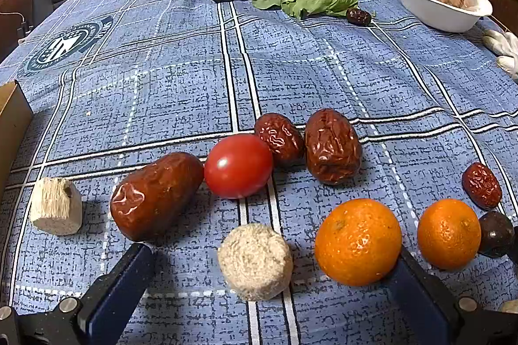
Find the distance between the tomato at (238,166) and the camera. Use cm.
11.4 centimetres.
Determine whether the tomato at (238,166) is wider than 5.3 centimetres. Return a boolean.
False
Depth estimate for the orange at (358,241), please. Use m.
0.089 metres.
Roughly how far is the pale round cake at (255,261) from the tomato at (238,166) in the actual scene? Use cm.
4.5 centimetres.
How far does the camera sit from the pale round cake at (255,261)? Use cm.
8.3 centimetres.
